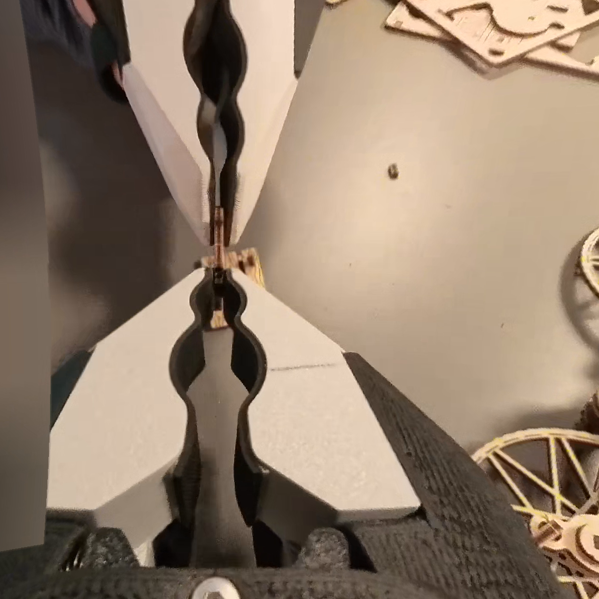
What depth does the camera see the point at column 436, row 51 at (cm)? 25.8 cm
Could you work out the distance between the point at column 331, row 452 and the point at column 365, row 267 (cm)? 12.3 cm
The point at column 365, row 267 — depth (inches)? 7.4 in
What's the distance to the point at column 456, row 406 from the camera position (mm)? 163 mm
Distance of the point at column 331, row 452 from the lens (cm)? 7.5 cm
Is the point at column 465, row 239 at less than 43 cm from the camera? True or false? true
